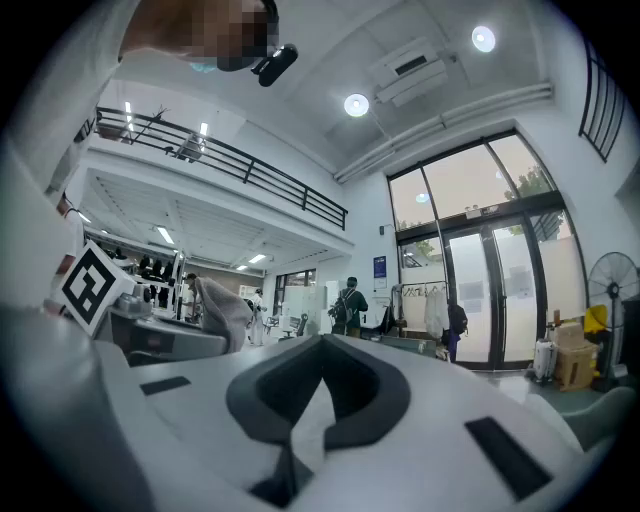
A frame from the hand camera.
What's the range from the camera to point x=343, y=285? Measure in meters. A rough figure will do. 3.3 m
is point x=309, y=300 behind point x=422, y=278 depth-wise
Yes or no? yes
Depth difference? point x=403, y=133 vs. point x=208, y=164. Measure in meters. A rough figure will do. 0.7 m
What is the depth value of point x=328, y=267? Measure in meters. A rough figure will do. 4.1 m
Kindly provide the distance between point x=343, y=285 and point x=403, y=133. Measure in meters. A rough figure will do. 3.8 m
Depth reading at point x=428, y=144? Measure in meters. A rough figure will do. 2.5 m
